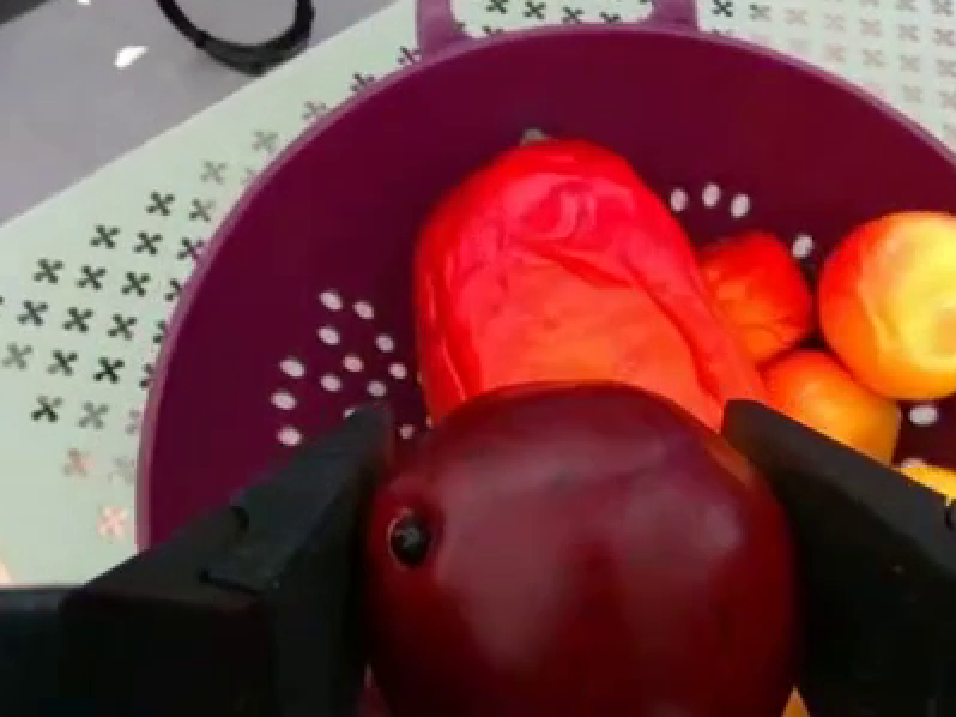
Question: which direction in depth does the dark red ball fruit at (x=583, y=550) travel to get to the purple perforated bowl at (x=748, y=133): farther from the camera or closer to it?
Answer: Farther.

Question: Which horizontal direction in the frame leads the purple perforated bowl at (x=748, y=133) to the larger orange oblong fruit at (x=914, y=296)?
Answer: Right.

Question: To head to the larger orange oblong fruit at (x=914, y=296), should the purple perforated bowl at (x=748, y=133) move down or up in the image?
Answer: Down.

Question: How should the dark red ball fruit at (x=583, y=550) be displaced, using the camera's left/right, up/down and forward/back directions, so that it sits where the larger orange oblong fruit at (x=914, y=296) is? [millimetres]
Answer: 61 millimetres right; 23 millimetres up; 55 millimetres forward.

